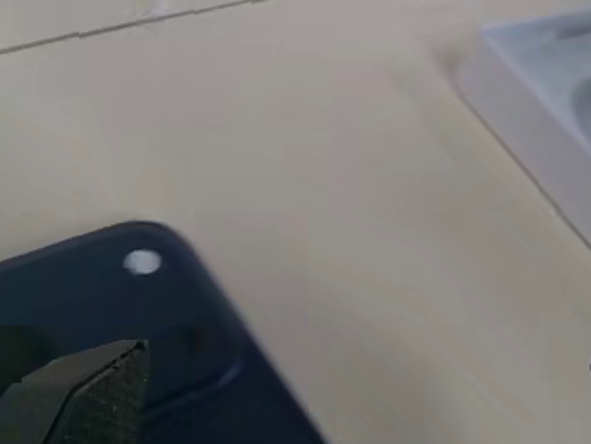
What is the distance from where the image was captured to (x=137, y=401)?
98 millimetres

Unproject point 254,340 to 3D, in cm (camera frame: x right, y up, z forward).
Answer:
(-0.9, -2.5, 14.9)

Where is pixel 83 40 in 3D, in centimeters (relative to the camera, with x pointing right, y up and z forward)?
(-5.7, 4.9, 19.9)

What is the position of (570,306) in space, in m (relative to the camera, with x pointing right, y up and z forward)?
(0.073, -0.022, 0.184)

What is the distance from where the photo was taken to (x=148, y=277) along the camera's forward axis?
0.490 feet

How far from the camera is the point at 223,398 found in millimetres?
137

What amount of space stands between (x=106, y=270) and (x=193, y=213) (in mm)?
29

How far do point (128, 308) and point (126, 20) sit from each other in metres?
0.100

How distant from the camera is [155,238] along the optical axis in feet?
0.514

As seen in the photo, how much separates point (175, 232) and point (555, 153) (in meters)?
0.112

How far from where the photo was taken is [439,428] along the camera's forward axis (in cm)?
14.8

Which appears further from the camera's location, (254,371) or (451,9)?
(451,9)

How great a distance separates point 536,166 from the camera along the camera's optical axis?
0.682ft

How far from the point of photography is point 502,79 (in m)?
0.217

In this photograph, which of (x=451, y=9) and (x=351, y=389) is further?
(x=451, y=9)

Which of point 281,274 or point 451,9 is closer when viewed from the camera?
point 281,274

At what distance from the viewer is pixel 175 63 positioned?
0.662 ft

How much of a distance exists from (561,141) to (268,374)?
0.114 metres

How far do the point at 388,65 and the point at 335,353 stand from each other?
108mm

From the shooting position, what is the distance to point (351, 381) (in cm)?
15.1
